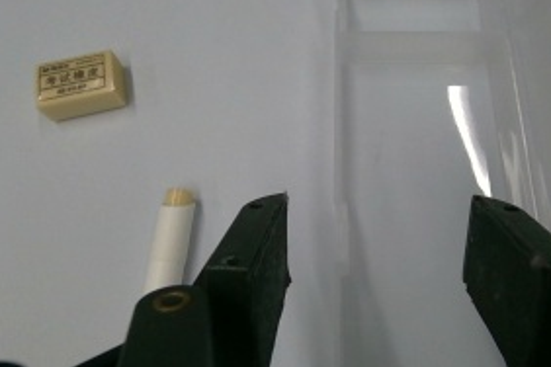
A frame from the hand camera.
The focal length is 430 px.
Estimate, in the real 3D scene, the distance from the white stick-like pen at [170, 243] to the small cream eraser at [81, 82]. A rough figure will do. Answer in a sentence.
Going straight from the white stick-like pen at [170, 243] to the small cream eraser at [81, 82] covers 8cm.
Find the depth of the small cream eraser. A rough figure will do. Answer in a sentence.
The estimated depth of the small cream eraser from the camera is 18cm.
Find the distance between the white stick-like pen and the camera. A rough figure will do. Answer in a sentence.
The white stick-like pen lies at roughly 16cm from the camera.
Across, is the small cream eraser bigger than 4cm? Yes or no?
No.
